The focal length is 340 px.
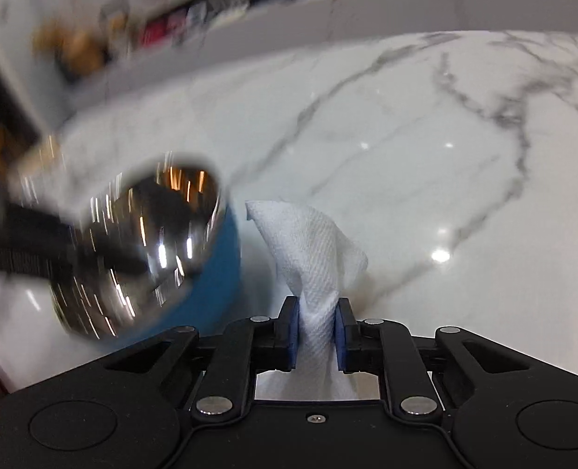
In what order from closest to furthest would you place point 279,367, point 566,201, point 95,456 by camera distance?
1. point 95,456
2. point 279,367
3. point 566,201

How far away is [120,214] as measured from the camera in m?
0.220

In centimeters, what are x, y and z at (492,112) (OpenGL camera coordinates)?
(17.2, 10.4, -24.9)

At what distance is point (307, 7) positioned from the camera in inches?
47.33

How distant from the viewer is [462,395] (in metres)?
0.062

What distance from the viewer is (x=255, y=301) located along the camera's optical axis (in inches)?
8.32

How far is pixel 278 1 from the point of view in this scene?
134.3cm

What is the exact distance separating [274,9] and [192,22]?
0.642 meters

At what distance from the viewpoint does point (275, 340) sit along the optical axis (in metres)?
0.097

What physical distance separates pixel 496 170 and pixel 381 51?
26.8cm

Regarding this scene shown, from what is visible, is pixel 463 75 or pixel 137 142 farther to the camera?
pixel 137 142

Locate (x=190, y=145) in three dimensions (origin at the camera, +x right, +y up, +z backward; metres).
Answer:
(-0.116, 0.103, -0.390)

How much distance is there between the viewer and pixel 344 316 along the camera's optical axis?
0.362 feet

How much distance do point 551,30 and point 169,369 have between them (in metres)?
1.487

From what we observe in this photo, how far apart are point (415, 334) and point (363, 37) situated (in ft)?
4.512

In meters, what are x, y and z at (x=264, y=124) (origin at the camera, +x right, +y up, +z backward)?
(-0.027, 0.116, -0.358)

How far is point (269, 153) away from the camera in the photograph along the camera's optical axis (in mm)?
316

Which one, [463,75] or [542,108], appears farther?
[463,75]

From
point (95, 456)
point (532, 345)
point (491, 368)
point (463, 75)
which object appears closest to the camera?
point (95, 456)

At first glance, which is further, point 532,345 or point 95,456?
point 532,345

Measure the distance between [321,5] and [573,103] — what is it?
4.120 ft

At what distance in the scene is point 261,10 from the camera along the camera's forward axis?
131.6cm

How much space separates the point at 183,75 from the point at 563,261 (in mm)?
1899
